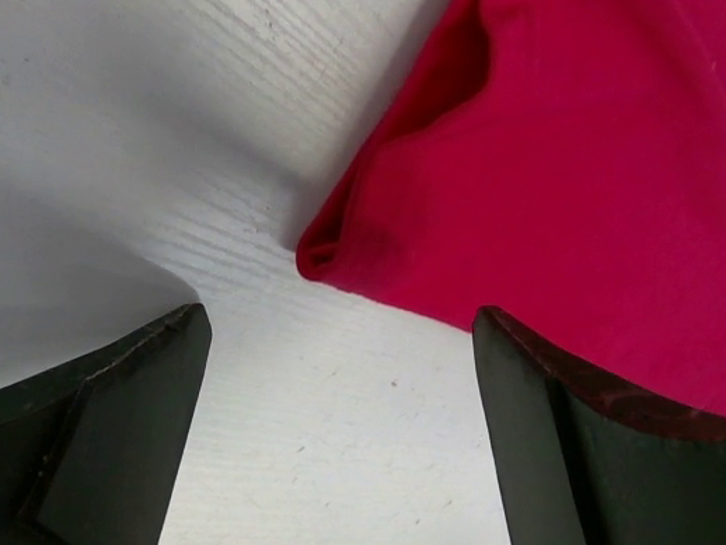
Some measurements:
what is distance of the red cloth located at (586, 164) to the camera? approximately 20.0 cm
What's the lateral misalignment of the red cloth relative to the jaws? 8.9 cm right
